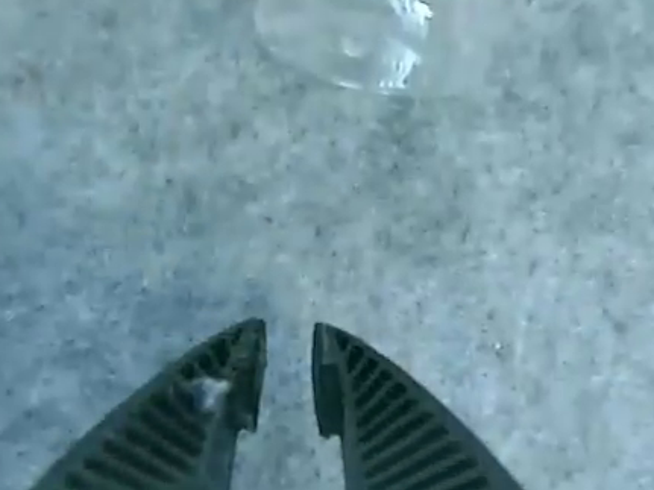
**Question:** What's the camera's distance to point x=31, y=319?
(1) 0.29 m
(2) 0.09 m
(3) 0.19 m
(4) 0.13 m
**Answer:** 4

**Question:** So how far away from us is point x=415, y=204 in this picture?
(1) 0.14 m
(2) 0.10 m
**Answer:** 1

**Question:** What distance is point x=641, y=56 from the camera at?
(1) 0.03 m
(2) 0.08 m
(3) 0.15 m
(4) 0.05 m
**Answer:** 3

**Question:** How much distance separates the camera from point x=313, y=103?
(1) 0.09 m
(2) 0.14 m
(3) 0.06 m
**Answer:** 2

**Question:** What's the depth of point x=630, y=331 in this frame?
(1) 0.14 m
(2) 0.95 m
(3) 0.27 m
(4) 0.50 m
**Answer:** 1

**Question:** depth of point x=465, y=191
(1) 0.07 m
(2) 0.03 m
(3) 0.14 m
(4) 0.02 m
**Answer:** 3

